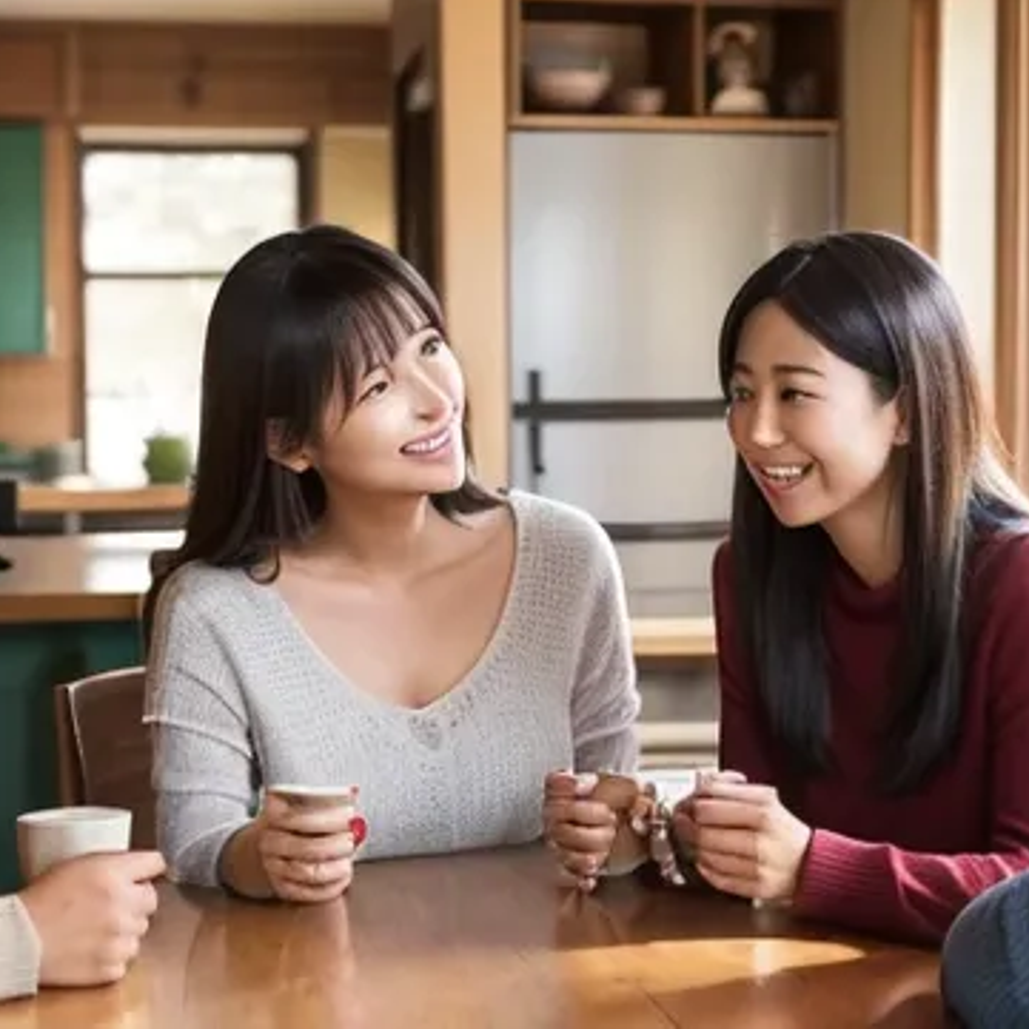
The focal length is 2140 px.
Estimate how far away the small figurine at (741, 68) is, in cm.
571.9
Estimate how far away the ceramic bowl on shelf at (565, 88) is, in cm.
555.5
